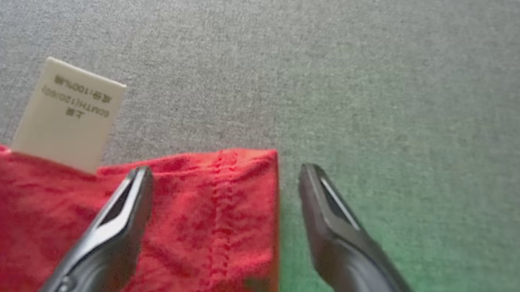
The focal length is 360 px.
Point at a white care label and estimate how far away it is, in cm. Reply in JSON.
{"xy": [69, 114], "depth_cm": 12.1}
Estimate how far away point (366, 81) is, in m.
0.137
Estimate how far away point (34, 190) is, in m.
0.113
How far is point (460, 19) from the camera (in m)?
0.151
